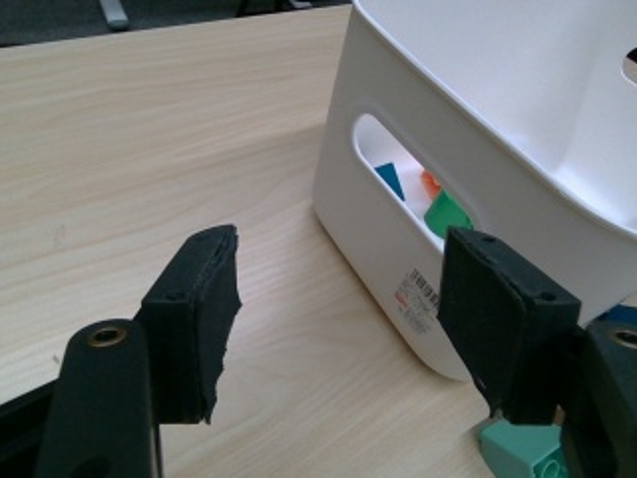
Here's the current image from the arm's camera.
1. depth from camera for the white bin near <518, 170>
The depth is 14.6cm.
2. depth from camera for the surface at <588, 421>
The depth is 6.6cm.
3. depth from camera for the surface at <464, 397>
The depth is 24.7cm.
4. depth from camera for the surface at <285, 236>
The depth is 29.3cm.
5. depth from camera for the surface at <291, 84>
The depth is 39.8cm.
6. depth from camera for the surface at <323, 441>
The depth is 21.9cm.
